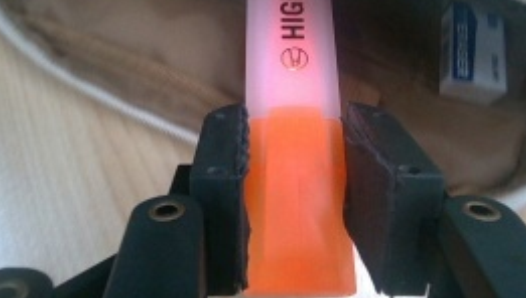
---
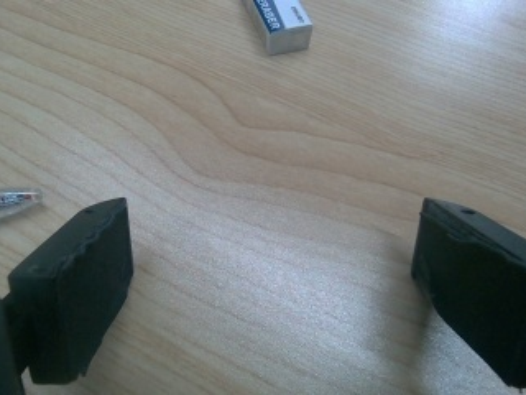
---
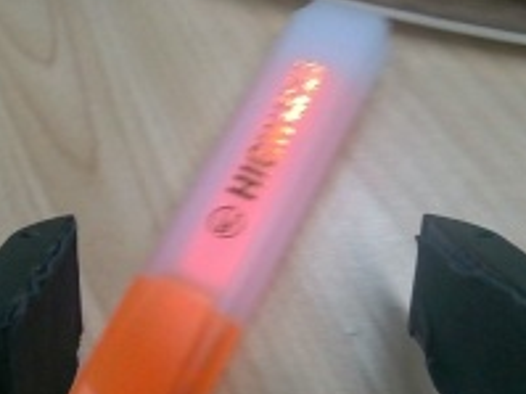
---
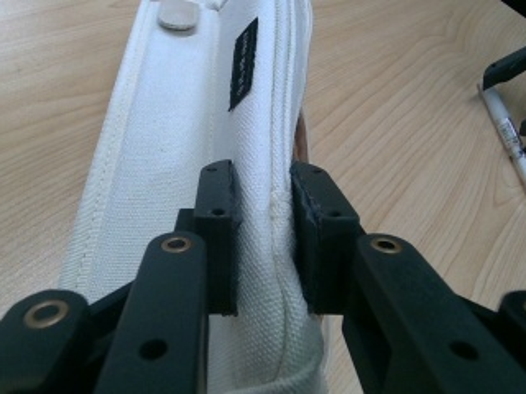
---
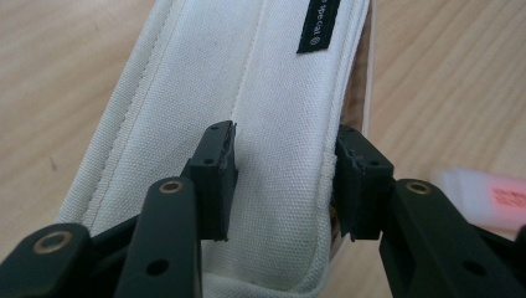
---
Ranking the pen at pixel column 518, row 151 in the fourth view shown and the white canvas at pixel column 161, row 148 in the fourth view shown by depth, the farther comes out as the pen.
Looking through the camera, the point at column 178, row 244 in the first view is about 6 cm away.
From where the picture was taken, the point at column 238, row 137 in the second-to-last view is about 12 cm away.
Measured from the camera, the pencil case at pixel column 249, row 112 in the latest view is 12 cm away.
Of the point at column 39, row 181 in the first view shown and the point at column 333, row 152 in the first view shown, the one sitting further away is the point at column 39, row 181 in the first view shown.
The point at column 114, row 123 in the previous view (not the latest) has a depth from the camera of 19 cm.
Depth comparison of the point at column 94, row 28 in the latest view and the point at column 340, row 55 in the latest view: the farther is the point at column 94, row 28 in the latest view.
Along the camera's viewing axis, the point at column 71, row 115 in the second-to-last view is 19 cm out.
